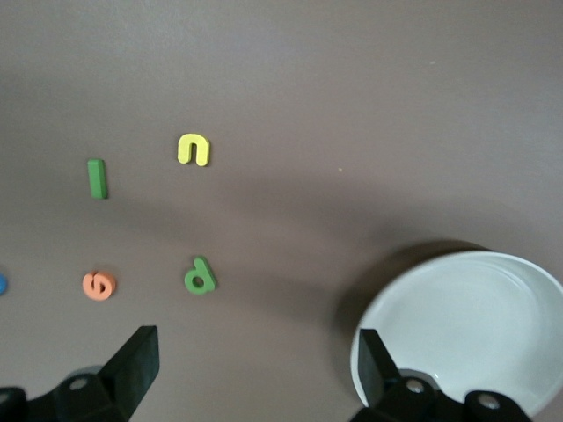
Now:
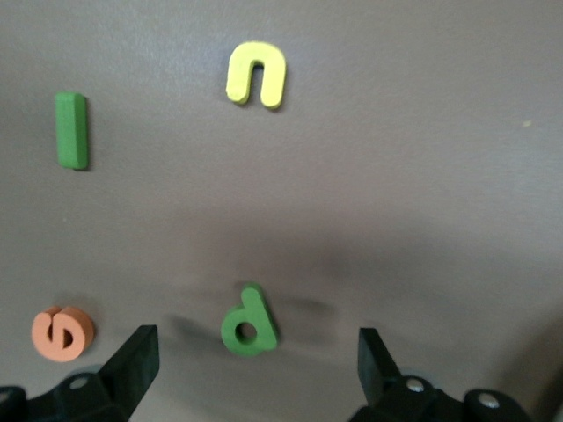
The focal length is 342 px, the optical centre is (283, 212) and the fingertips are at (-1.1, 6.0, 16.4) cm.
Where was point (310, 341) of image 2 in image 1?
[234, 285]
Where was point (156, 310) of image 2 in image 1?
[148, 271]
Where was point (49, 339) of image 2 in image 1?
[92, 288]
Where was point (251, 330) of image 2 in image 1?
[200, 280]
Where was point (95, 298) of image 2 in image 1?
[115, 265]
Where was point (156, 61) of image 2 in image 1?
[140, 140]
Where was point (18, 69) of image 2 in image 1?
[66, 146]
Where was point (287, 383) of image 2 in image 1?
[223, 308]
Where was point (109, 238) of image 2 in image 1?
[120, 234]
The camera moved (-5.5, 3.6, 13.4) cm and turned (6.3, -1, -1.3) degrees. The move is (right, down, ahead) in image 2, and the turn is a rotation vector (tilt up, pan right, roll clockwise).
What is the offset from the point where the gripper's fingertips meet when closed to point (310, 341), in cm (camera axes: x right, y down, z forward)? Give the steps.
In image 1: (234, 285)
Lens distortion: small
Corrected for the turn = (234, 285) rotated by (-6.3, 1, 1.3) degrees = (237, 324)
Shift in x = 237 - 310 = -73 px
Pixels from centre = 237 - 283 = -46 px
Depth = (focal length * move right - pixels from centre * move ahead) / shift = (342 * (-5.5) - (-46) * 13.4) / (-73) = (-1881 - (-616.4)) / (-73) = -1264.6 / (-73) = 17.3 cm
Right of the camera = (x - centre x) * depth / focal length = (310 - 283) * 17.3 / 342 = 1.4 cm
Down from the camera = (y - centre y) * depth / focal length = (341 - 212) * 17.3 / 342 = 6.5 cm
From the fingertips = (right, down, depth) - fingertips = (1.4, 6.5, 17.3) - (-1.1, 6.0, 16.4) = (2.5, 0.5, 0.9) cm
Would the fingertips close on that exact spot? maybe
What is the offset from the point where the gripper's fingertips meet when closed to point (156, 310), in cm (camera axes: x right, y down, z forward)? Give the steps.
In image 1: (148, 271)
Lens distortion: small
Corrected for the turn = (148, 271) rotated by (-6.3, 1, 1.3) degrees = (150, 307)
Shift in x = 150 - 156 = -6 px, too small to triangulate
Depth ~ 16.6 cm
Right of the camera = (x - centre x) * depth / focal length = (156 - 283) * 16.6 / 342 = -6.2 cm
Down from the camera = (y - centre y) * depth / focal length = (310 - 212) * 16.6 / 342 = 4.8 cm
From the fingertips = (right, down, depth) - fingertips = (-6.2, 4.8, 16.6) - (-1.1, 6.0, 16.4) = (-5.1, -1.2, 0.2) cm
Would the fingertips close on that exact spot? no
